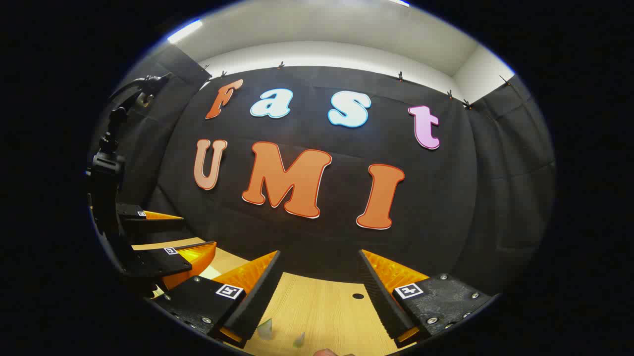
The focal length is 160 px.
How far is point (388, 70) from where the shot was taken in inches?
26.94

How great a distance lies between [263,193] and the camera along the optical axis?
640mm

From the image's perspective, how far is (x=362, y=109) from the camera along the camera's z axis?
2.097 feet

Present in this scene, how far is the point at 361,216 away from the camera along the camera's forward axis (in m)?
0.598

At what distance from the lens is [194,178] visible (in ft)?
2.265

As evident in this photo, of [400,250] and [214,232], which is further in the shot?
[214,232]

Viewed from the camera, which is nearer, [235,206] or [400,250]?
[400,250]

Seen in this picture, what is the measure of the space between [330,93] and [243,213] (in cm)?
77.3

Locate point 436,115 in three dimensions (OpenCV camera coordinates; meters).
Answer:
(0.623, -0.401, 0.597)

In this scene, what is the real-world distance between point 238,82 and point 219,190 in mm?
801

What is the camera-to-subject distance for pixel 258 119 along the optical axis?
69.0 cm

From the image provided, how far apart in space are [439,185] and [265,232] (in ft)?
2.692

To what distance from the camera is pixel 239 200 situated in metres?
0.656

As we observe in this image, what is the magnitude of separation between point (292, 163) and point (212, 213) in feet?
1.687

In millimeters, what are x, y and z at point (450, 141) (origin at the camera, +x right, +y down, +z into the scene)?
(672, -237, 578)

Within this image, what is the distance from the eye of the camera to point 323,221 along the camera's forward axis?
61.2 cm

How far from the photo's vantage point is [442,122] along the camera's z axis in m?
0.590

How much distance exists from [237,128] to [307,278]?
914mm

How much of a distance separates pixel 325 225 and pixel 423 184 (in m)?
0.469

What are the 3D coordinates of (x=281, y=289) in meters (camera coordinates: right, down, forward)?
(-0.155, 0.498, 0.500)
